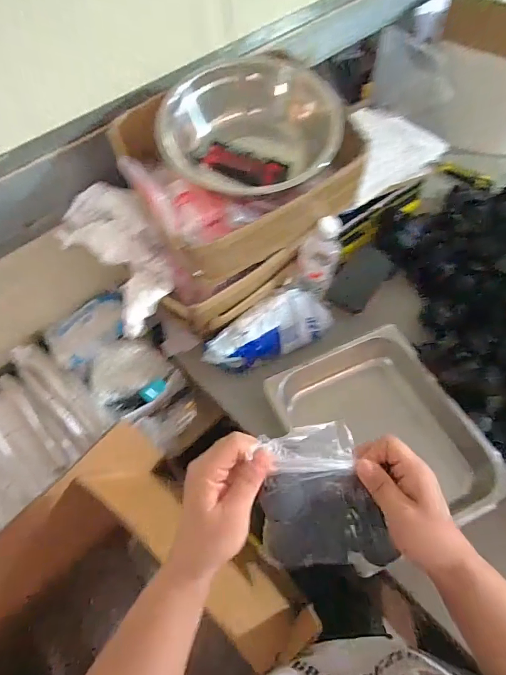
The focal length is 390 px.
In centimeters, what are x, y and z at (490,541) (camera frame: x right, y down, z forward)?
(37.5, 32.1, 60.4)

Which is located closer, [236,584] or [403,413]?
[236,584]

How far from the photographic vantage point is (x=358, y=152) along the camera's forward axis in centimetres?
58.2

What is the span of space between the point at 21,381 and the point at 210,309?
389mm

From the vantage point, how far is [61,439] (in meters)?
0.662

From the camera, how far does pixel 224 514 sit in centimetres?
31.1

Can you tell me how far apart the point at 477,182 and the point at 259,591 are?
1.042 m

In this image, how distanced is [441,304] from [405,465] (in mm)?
487

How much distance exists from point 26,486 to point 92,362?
22.7 cm

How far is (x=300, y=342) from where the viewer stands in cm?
74.8

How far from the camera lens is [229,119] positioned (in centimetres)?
61.6

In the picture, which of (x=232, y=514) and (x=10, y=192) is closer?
(x=232, y=514)

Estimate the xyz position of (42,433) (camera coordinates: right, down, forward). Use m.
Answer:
(-0.352, 0.162, 0.668)

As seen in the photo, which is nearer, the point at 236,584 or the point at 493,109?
the point at 236,584

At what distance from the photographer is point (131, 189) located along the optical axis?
578 millimetres

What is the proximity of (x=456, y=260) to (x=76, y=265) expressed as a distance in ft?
2.476

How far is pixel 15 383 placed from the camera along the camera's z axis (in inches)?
29.04

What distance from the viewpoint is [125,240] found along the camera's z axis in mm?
623

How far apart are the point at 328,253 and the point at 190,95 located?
32.6 centimetres

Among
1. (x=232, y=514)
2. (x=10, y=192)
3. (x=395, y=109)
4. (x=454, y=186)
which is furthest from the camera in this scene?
(x=395, y=109)

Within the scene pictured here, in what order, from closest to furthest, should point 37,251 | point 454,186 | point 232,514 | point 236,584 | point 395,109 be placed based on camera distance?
point 232,514
point 236,584
point 37,251
point 454,186
point 395,109

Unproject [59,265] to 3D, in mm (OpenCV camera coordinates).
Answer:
(-384, -144, 800)

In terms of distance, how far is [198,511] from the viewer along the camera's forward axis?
0.305 m
